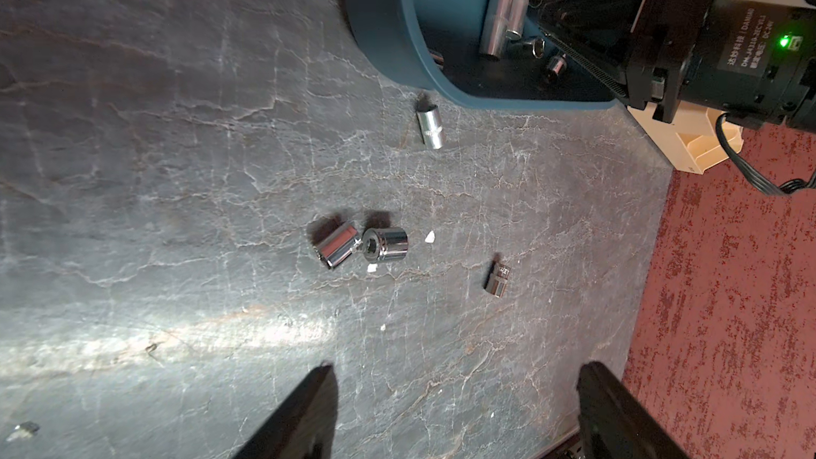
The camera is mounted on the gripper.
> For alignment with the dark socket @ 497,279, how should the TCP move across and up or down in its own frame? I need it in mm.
Right by 35 millimetres / down by 124 millimetres.
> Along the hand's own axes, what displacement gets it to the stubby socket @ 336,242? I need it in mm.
Left by 64 millimetres / down by 27 millimetres / forward by 93 millimetres.
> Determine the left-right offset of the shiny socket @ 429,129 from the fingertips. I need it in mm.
Left by 17 millimetres.
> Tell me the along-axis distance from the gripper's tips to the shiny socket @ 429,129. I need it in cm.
About 15.4 centimetres.
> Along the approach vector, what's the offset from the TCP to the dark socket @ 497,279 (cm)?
About 17.7 centimetres.
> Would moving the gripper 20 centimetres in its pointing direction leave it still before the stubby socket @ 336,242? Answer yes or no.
No.
